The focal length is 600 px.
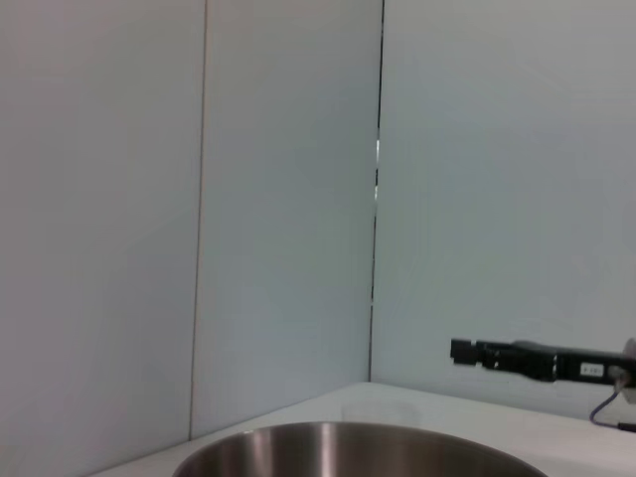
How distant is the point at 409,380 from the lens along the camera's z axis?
96.1 centimetres

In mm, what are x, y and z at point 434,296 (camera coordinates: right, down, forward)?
(191, 86, 937)

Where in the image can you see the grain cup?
[379, 412]

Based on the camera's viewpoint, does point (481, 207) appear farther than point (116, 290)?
Yes

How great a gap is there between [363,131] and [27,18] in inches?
21.55

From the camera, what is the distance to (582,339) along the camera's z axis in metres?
0.819

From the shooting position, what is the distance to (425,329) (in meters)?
0.946

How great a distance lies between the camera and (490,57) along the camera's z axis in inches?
34.76

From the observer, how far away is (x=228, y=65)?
0.702 m

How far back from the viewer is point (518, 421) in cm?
79.3

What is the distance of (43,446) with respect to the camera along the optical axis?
52.9 centimetres

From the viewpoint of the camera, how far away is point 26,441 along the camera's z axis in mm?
516

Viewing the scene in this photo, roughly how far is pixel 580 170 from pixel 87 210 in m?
0.623

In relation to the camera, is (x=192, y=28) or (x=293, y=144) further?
(x=293, y=144)

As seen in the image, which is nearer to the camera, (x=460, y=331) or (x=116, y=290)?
(x=116, y=290)

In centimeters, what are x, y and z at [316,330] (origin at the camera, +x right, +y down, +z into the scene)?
(0.8, 12.9, 87.0)

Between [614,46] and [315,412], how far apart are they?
61.6 centimetres

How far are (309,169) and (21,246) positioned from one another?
421 millimetres
